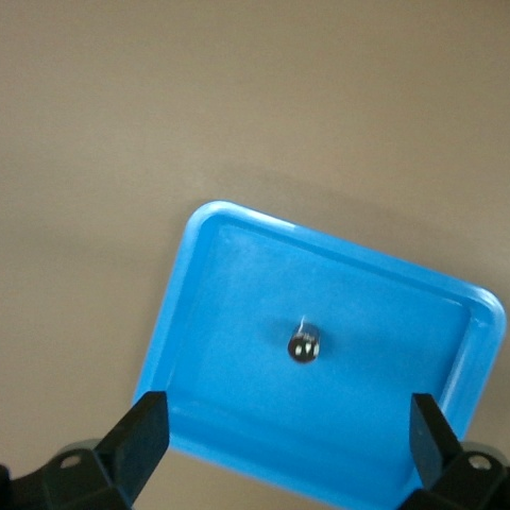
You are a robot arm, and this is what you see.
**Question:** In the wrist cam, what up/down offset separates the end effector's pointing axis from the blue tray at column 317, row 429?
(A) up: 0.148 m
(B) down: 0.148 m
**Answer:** B

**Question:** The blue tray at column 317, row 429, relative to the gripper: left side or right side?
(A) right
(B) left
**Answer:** A

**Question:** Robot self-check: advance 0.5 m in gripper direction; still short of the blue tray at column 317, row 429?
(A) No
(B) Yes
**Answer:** A

